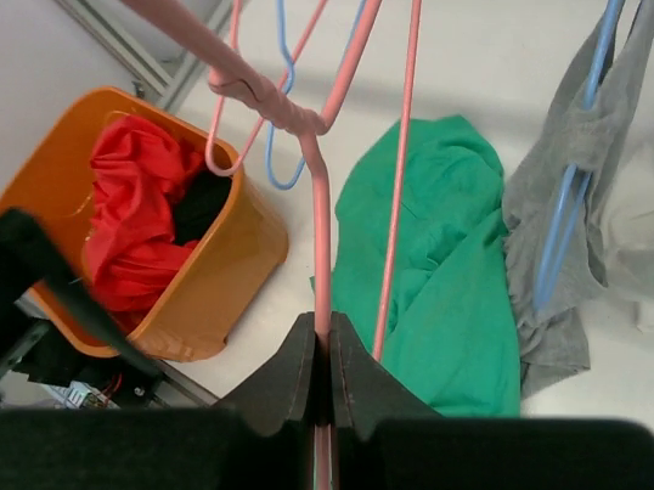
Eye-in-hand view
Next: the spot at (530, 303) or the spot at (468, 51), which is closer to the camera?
the spot at (530, 303)

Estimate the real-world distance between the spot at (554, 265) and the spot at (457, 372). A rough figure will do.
about 14 centimetres

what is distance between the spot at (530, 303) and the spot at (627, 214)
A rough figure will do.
about 17 centimetres

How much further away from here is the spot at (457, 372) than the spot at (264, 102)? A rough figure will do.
about 35 centimetres

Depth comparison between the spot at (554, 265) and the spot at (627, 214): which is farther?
the spot at (627, 214)

